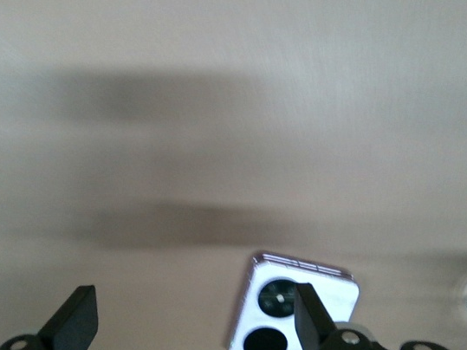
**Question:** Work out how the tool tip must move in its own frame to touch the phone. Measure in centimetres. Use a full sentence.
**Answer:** The move that takes the tool tip to the phone, in its own frame, is 4.6 cm right, 8.1 cm down and 7.6 cm forward.

